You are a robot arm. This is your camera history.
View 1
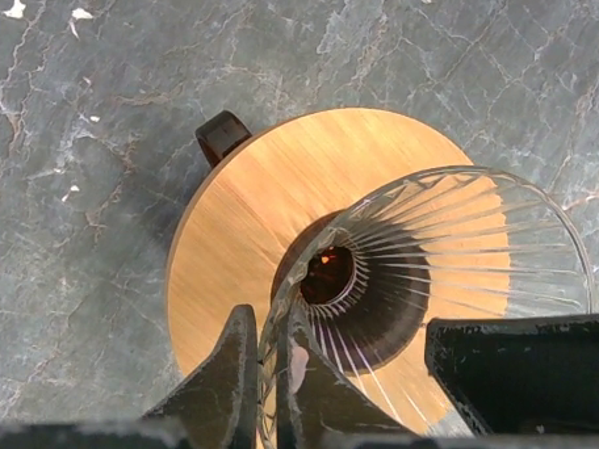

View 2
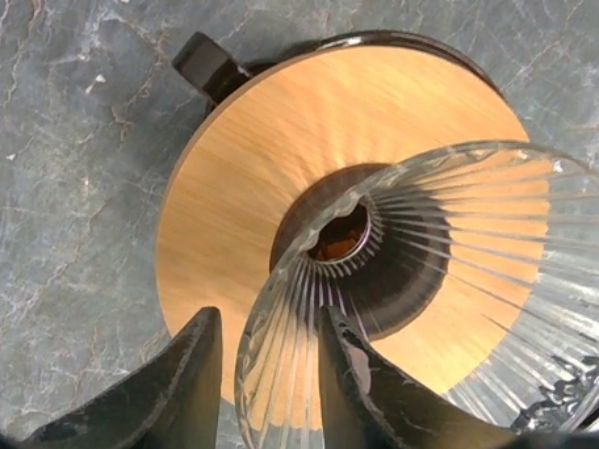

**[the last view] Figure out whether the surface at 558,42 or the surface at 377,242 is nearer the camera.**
The surface at 377,242

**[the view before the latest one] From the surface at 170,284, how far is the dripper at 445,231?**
3.6 inches

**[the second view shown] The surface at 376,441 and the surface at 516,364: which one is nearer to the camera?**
The surface at 376,441

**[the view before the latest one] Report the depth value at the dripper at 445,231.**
7.5 inches

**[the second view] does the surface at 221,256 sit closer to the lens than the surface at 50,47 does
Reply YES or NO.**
YES

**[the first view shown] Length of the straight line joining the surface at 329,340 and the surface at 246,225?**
2.1 inches

